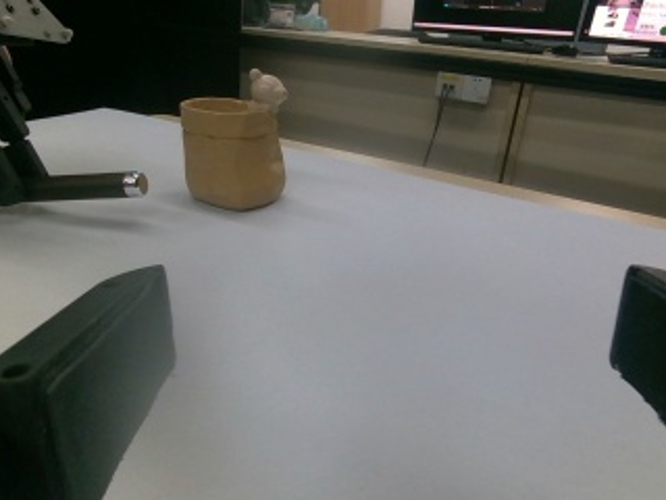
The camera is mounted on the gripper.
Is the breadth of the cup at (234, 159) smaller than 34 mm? no
